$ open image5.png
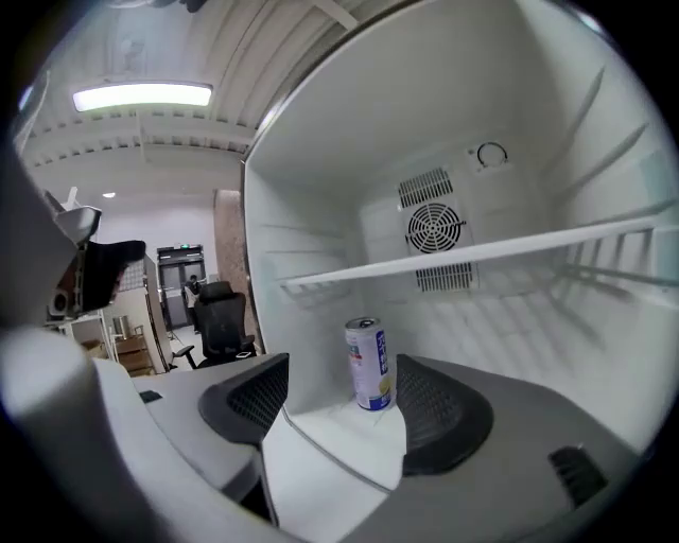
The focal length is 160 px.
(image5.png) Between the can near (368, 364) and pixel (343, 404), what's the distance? roughly 4.3 inches
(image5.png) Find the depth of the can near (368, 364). That's 7.3 inches.
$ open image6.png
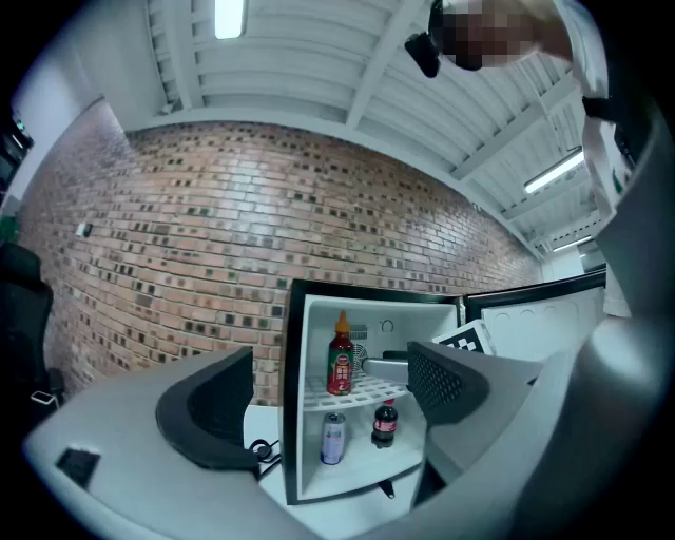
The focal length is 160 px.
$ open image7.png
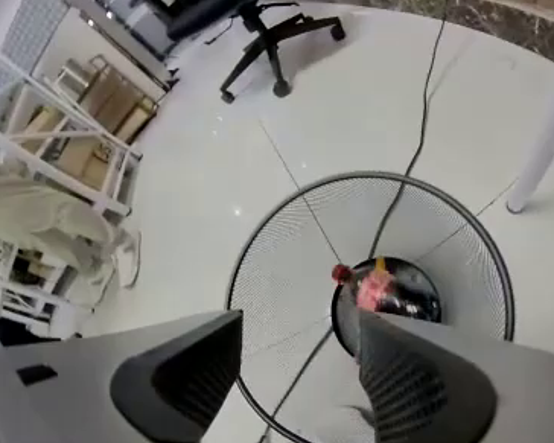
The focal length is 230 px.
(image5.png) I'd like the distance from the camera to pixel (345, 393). Around 9.4 inches.
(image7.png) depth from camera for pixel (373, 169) It's about 19.6 inches away.
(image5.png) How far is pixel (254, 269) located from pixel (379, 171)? About 10.4 inches.
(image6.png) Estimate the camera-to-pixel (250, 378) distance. Somewhere near 2.8 inches.
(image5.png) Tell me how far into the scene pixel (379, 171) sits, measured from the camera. I'd say 10.0 inches.
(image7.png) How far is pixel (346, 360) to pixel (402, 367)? Close to 14.6 inches.
